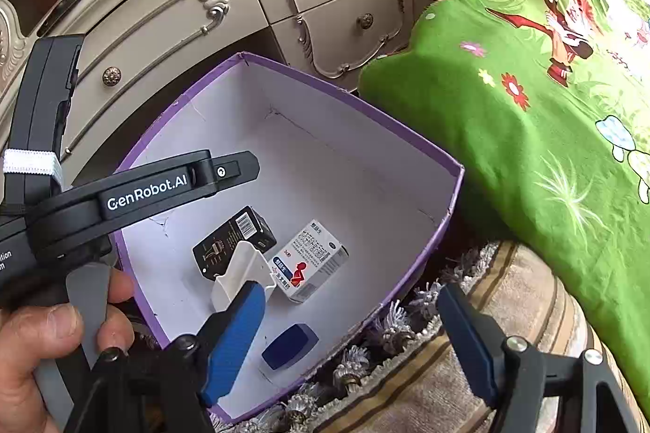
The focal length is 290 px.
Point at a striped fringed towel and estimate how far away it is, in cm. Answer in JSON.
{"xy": [419, 422], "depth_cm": 8.8}
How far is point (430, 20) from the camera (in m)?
0.22
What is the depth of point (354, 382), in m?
0.12
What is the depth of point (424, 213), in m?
0.28
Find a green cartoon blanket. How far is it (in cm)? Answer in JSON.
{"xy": [558, 127], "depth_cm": 18.8}
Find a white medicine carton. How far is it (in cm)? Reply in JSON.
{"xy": [312, 260], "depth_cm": 25.2}
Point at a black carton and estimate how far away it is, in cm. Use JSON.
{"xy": [232, 239], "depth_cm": 27.6}
